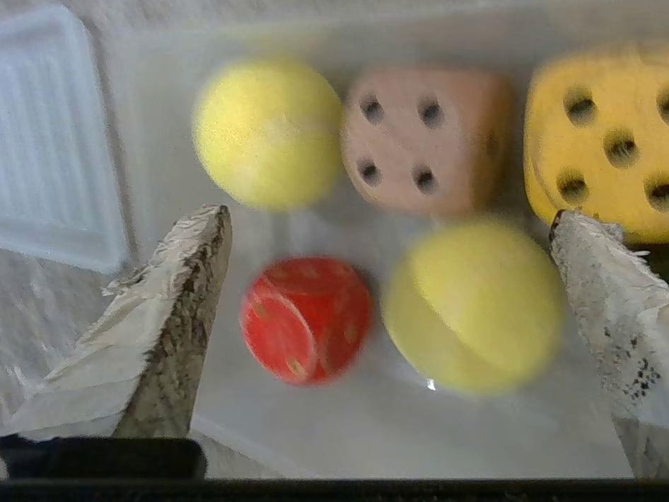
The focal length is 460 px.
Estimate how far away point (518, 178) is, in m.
0.185
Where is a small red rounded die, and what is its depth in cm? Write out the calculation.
Position in the image: (305, 320)
Edges: (240, 321), (370, 321)
Apparent span = 370 − 240 = 130 px
True span ≈ 6.4 cm
Depth = focal length × true span / apparent span = 460 × 6.4 / 130 = 22.6 cm
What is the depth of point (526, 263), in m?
0.156
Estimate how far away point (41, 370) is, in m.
0.541
